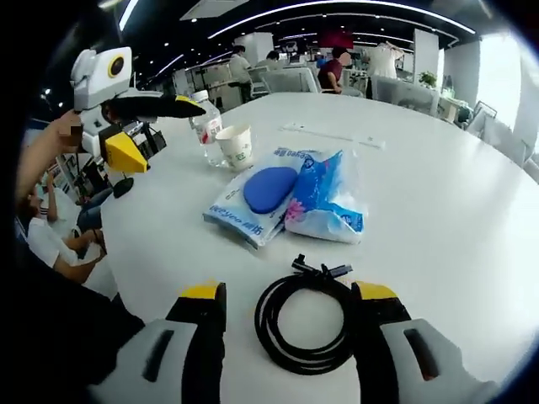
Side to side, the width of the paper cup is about 6.3 cm.
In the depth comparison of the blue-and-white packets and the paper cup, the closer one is the blue-and-white packets.
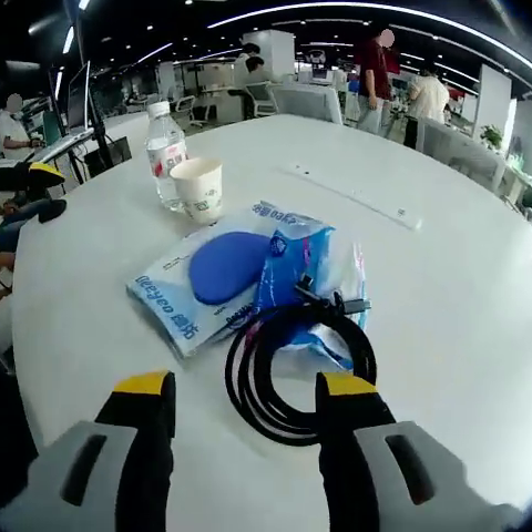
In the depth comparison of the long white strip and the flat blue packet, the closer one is the flat blue packet.
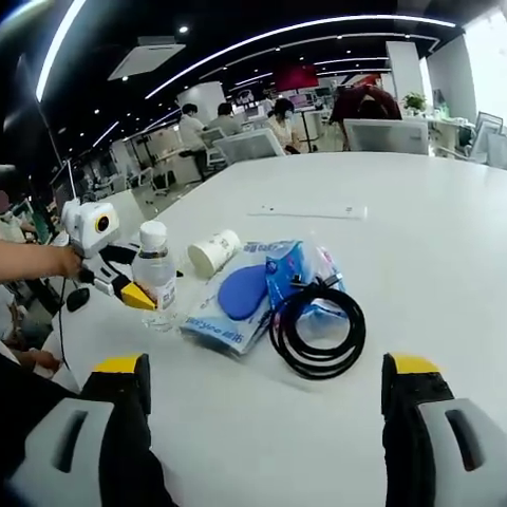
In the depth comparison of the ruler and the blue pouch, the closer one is the blue pouch.
